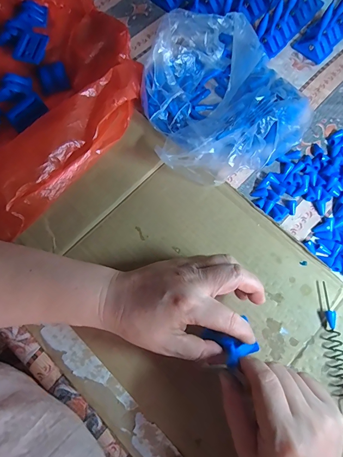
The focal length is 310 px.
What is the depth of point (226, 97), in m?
0.31
